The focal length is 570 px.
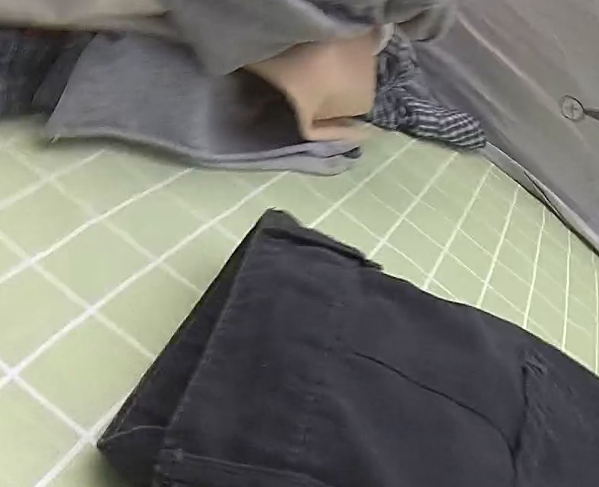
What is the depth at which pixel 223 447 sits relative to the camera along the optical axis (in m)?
0.147

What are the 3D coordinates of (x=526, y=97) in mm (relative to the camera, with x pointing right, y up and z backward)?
(243, 171, -579)

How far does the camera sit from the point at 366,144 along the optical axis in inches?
18.59

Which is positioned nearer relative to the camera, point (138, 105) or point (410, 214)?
point (138, 105)

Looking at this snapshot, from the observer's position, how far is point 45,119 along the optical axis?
0.309 metres

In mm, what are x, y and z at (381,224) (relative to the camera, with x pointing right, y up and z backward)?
(55, 13, -381)

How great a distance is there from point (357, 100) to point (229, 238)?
176 millimetres

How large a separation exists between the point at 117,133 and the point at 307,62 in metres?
0.122

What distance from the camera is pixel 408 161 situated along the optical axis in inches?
19.25

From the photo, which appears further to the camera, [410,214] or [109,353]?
[410,214]

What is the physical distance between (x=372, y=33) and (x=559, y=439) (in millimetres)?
298

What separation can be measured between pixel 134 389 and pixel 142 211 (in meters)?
0.118

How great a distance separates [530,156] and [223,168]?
0.407 metres

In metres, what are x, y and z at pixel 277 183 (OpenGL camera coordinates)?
(-0.014, 0.038, -0.357)

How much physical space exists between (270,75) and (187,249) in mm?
128

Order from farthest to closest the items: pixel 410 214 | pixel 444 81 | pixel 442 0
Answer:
1. pixel 444 81
2. pixel 410 214
3. pixel 442 0

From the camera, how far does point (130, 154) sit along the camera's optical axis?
0.315 meters

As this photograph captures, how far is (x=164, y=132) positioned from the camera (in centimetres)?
32.0

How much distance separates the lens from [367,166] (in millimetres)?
440

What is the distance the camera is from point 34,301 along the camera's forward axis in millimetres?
213

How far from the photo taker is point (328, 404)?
0.526ft

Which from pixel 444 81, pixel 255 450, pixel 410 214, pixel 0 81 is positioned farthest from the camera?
pixel 444 81

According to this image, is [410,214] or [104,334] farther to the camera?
[410,214]
